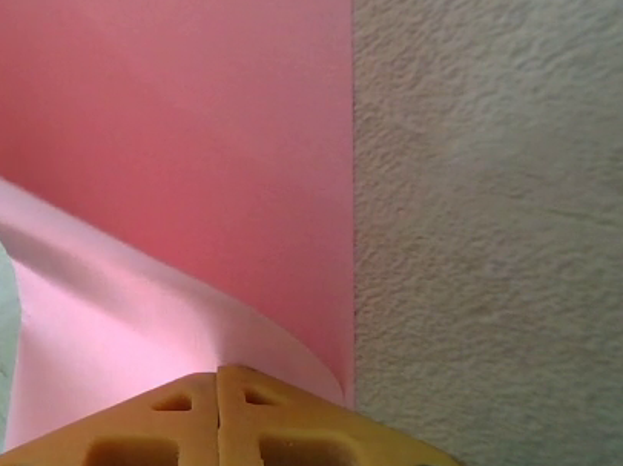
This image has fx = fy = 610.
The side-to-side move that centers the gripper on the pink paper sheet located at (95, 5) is 1.8 cm left.
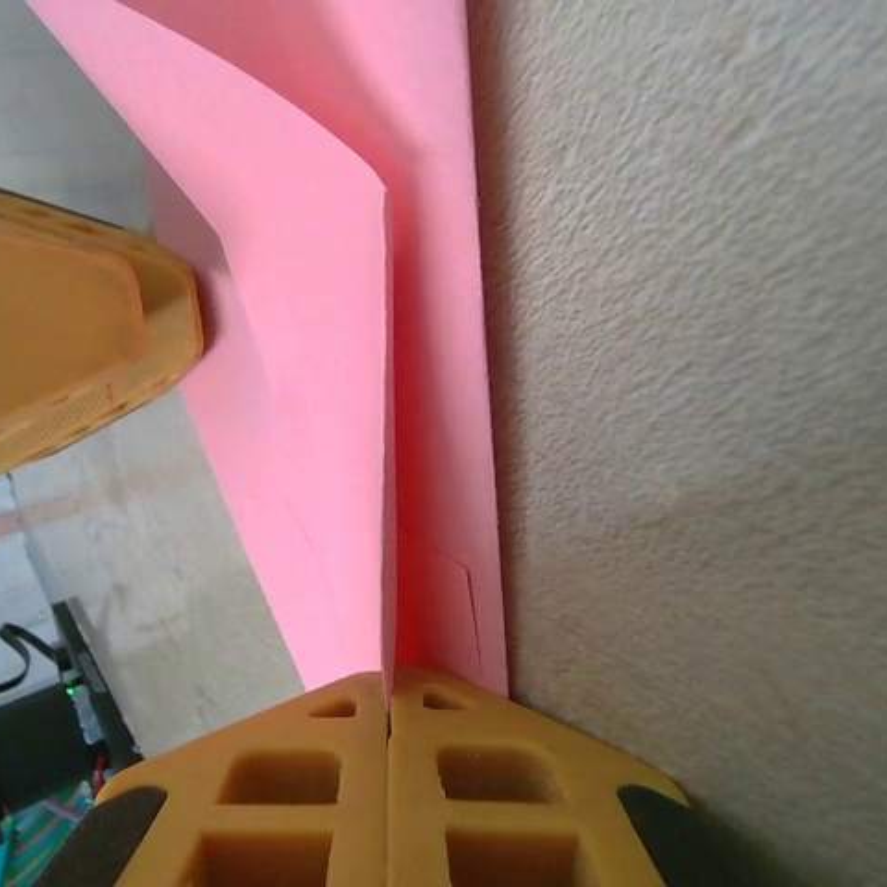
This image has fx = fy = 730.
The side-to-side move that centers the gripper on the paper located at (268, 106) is 1.5 cm left.
